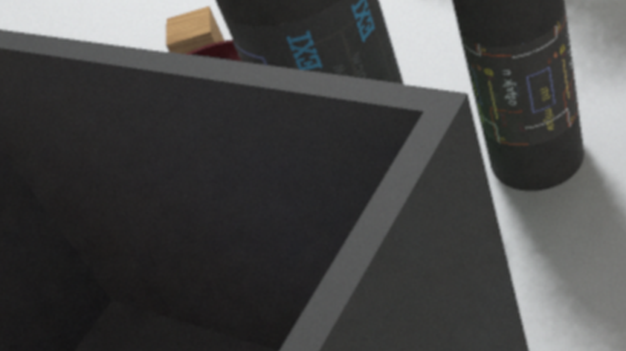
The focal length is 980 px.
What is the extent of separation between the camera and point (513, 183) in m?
0.601

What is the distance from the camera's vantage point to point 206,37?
761 mm

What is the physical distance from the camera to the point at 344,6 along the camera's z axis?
0.529 m

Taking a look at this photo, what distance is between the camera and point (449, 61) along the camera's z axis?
70.8 centimetres

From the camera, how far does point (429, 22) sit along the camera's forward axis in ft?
2.454

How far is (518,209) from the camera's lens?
592 millimetres

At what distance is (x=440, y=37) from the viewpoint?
731mm

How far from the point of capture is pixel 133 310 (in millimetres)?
624
